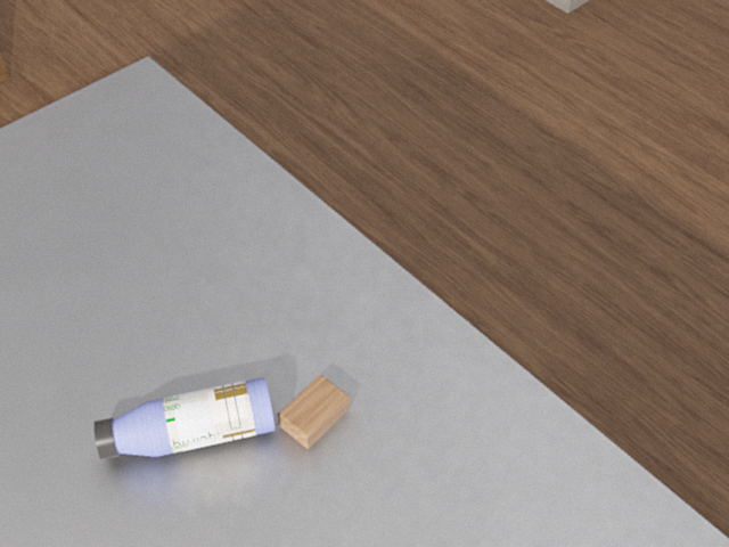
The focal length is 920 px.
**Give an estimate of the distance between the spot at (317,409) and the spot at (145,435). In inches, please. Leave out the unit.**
5.2

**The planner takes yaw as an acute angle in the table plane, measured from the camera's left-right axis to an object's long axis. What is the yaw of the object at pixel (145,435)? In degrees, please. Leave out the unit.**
15

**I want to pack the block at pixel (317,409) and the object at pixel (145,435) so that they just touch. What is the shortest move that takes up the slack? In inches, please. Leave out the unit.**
0.2

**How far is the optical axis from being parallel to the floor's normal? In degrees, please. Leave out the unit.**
39

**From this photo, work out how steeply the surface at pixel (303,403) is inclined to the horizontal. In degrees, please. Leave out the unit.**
0

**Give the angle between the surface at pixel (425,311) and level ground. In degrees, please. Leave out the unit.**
0

